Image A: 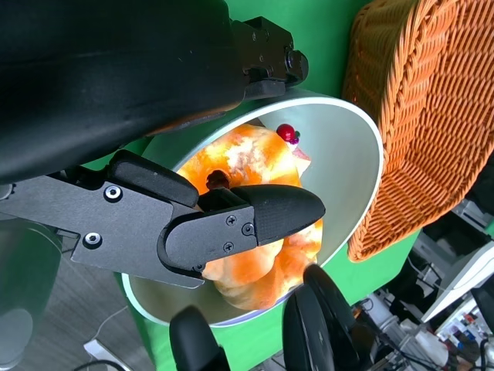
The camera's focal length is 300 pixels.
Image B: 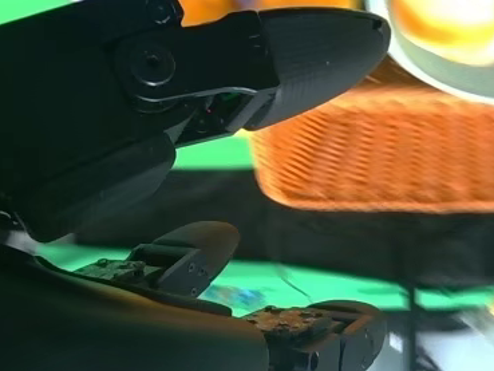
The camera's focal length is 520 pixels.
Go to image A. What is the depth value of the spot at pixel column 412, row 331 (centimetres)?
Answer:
about 241.7 cm
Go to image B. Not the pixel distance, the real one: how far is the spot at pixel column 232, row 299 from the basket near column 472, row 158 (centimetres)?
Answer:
about 65.2 cm
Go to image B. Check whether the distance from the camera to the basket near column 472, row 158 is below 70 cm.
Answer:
yes
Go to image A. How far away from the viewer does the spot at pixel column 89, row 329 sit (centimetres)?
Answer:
about 134.2 cm
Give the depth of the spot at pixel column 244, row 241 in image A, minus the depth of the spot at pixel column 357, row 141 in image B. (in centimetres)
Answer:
-29.0 cm
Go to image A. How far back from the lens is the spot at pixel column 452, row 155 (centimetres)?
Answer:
about 36.3 cm
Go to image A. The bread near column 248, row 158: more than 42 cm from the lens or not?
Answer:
no
